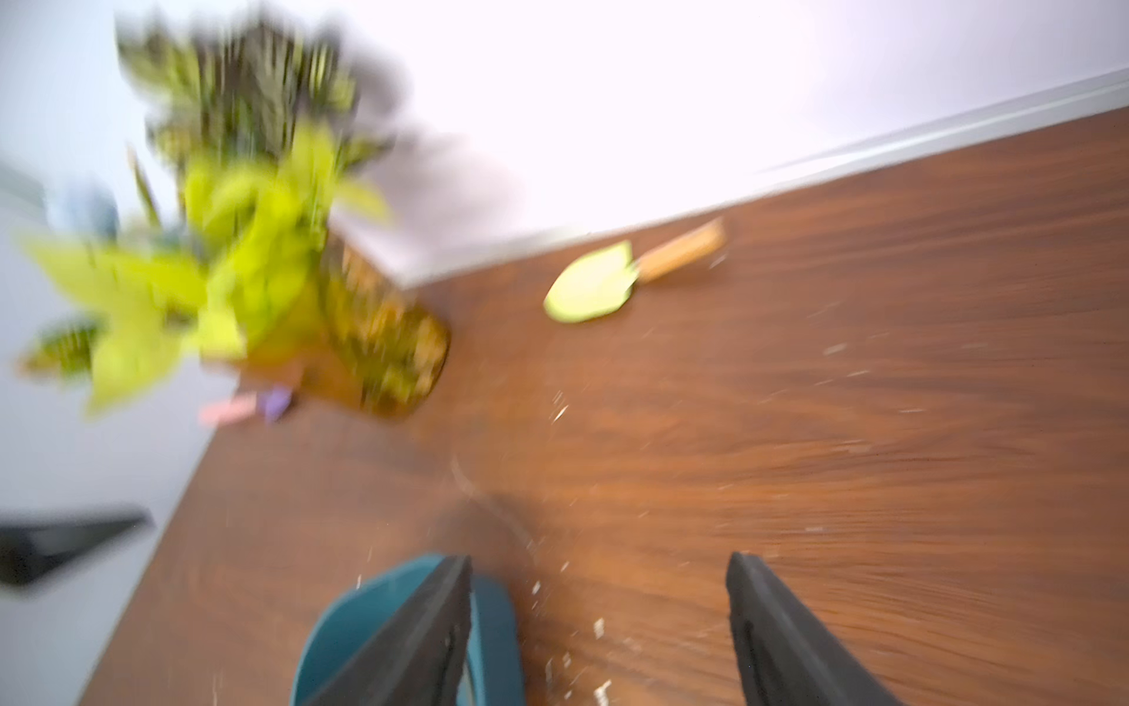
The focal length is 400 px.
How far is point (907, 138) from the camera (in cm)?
33.9
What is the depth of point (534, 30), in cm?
32.0
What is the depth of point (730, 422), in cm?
30.5
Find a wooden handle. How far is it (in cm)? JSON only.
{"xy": [691, 246], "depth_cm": 36.3}
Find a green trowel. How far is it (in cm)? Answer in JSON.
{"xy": [590, 290], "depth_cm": 42.4}
